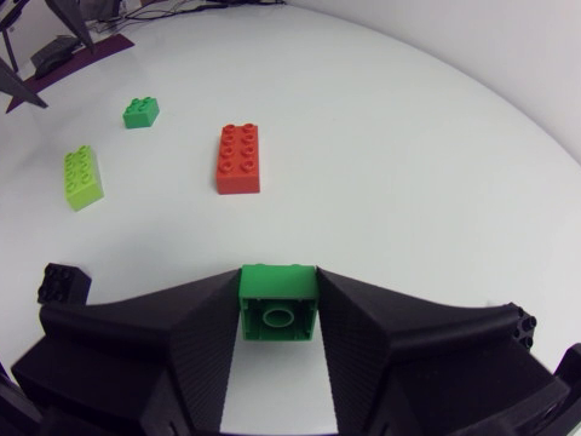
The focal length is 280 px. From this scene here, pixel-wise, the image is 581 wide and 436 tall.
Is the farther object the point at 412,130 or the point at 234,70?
the point at 234,70

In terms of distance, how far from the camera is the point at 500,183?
234 millimetres

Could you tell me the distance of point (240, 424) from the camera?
0.113m

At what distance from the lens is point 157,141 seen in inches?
9.53

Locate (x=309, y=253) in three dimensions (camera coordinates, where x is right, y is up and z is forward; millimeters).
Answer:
(12, -23, 178)

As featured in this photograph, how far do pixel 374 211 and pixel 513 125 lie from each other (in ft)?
1.202

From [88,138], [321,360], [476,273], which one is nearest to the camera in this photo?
[321,360]

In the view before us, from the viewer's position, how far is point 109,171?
214 millimetres

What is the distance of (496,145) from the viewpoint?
27.9 centimetres

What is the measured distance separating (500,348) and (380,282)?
0.131m

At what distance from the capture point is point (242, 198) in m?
0.203

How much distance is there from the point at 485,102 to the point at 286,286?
486mm

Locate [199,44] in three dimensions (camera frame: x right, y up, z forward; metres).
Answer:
(-0.174, 0.330, 0.430)

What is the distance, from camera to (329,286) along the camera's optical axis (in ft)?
0.292

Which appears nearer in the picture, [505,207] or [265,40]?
[505,207]

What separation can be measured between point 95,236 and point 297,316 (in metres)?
0.164

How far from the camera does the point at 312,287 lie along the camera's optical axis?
10.7 centimetres

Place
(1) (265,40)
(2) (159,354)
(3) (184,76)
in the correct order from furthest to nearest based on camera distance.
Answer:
(1) (265,40) > (3) (184,76) > (2) (159,354)

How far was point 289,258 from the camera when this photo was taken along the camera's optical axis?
17.5 cm

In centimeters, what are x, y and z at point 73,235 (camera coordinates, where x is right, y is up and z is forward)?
(-17.4, -1.7, 17.1)

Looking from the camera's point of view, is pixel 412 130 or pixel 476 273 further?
pixel 412 130

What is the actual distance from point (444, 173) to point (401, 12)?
1.711ft

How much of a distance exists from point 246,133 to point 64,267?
0.172 metres
